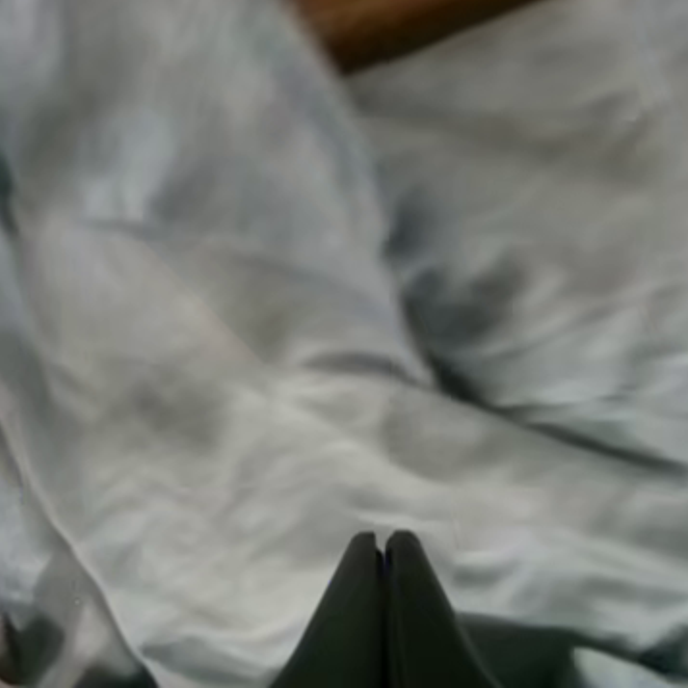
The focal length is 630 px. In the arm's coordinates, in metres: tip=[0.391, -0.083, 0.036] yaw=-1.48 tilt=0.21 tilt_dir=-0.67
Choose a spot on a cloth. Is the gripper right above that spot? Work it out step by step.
Cloth: pixel (532, 301)
Where the gripper would land: (359, 445)
Error right in the picture ≈ 0.037 m
Error up in the picture ≈ 0.030 m
Picture right, in the arm's axes = (cos(yaw), sin(yaw)) = (cos(-1.48), sin(-1.48)) = (0.091, -0.996)
Picture up, in the arm's axes = (-sin(yaw), cos(yaw)) = (0.996, 0.091)
Move = error right * picture right + error up * picture up = 0.037 * (0.091, -0.996) + 0.030 * (0.996, 0.091) = (0.033, -0.034) m
New position = tip + move = (0.391, -0.083) + (0.033, -0.034) = (0.424, -0.117) m
Length of the move = sqrt(0.033^2 + (-0.034)^2) = 0.047 m
Lined up (within 0.02 m)? 0.047 >= 0.02, so no
